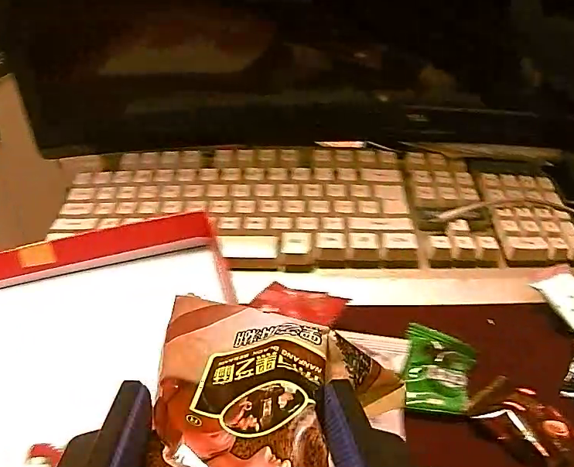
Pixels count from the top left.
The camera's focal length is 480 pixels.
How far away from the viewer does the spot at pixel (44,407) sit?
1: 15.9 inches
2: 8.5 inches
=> 2
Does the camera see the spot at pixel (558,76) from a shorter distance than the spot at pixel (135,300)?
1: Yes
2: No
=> 2
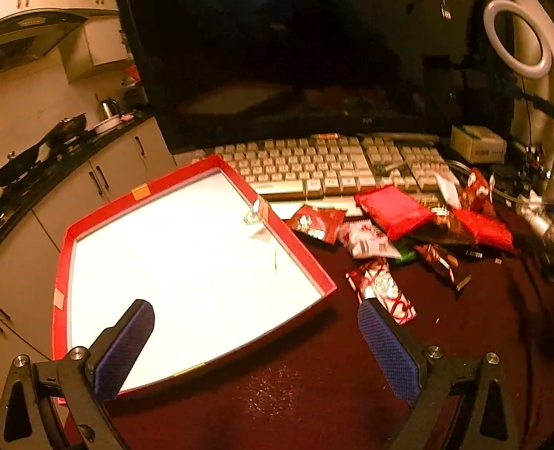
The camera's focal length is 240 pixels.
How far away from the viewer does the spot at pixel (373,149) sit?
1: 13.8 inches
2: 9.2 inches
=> 1
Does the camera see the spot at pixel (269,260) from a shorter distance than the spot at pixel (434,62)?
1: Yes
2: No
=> 1
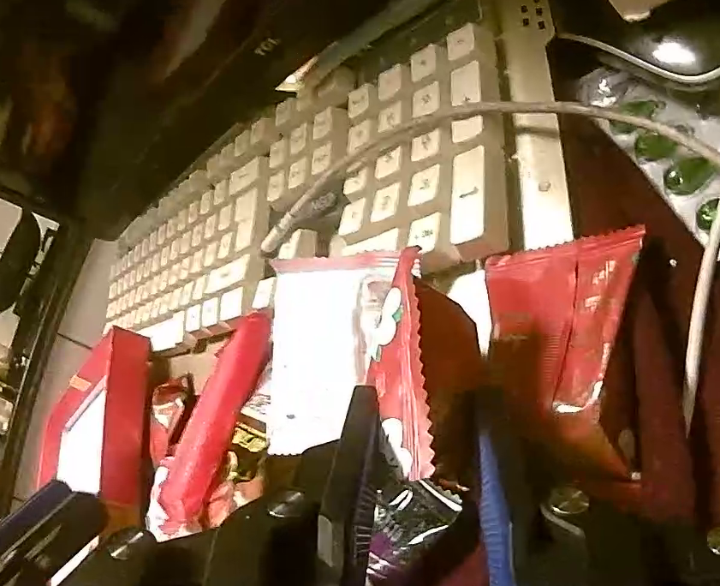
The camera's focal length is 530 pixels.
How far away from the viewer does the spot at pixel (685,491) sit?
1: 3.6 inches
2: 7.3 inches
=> 1
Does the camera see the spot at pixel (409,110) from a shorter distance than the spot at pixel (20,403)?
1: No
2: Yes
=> 2
